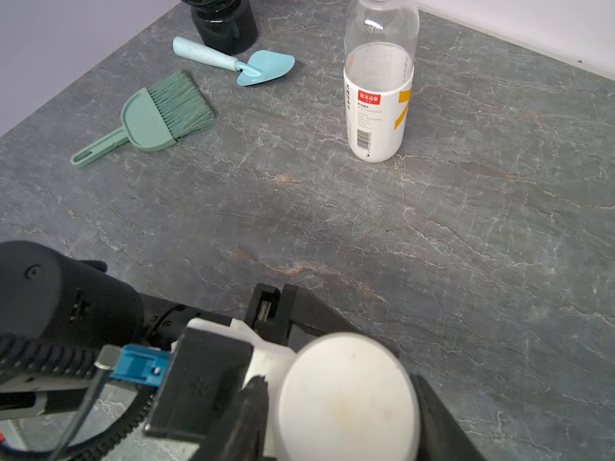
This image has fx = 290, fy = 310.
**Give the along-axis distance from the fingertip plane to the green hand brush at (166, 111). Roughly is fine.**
Approximately 37 cm.

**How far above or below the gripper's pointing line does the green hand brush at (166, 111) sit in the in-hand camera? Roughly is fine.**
A correction of 5 cm up.

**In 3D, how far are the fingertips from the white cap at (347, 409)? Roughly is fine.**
roughly 2 cm

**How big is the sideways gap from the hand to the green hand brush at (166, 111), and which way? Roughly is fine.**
Best guess: 24 cm left.

